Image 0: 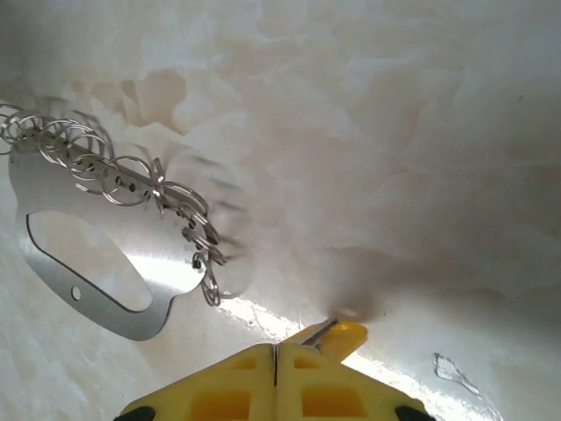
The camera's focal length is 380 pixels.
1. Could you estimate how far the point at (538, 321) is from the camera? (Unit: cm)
11.3 cm or so.
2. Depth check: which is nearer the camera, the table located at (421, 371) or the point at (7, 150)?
The table located at (421, 371) is nearer the lens.
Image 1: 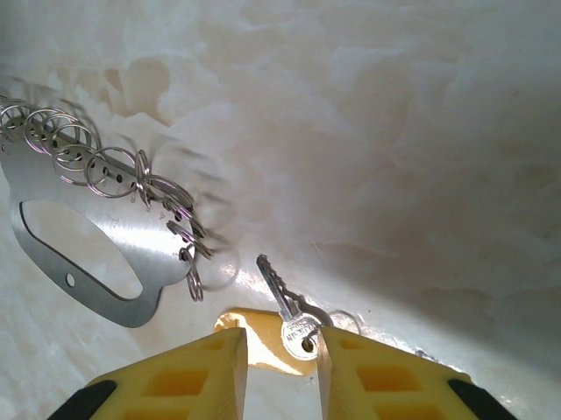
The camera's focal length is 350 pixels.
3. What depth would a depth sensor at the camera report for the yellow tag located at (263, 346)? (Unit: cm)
Its depth is about 13.9 cm.
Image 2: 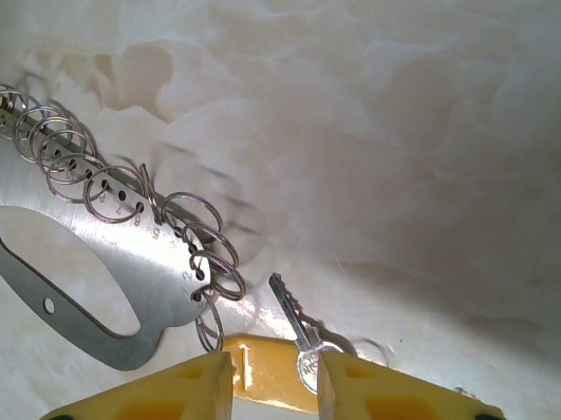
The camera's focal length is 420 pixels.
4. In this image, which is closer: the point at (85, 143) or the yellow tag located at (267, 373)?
Pretty sure it's the yellow tag located at (267, 373).
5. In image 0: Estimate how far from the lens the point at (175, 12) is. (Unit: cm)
Its depth is about 16.6 cm.
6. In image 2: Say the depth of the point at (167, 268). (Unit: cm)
It's 15.9 cm away.
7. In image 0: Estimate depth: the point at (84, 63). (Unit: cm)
19.3 cm.
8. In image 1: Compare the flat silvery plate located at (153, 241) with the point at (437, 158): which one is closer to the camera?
Looks like the point at (437, 158).
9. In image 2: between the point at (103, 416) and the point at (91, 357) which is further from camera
The point at (91, 357) sits farther back.
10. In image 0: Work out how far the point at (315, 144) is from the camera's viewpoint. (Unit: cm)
The point at (315, 144) sits about 14.1 cm away.
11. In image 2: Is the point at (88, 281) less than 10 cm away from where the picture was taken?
No.
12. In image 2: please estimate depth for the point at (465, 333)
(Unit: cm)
Looks like 11.8 cm.
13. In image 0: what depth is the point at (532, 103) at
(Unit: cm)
Maybe 11.1 cm.
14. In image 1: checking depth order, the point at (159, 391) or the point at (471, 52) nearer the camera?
Pretty sure it's the point at (159, 391).
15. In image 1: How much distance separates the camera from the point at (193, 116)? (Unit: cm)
Looks like 14.1 cm.
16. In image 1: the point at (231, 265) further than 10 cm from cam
Yes.
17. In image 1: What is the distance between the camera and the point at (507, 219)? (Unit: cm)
I'd say 9.8 cm.
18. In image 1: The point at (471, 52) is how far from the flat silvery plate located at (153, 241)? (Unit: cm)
Somewhere around 14.1 cm.
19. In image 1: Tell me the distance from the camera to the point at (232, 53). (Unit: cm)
The depth is 13.0 cm.
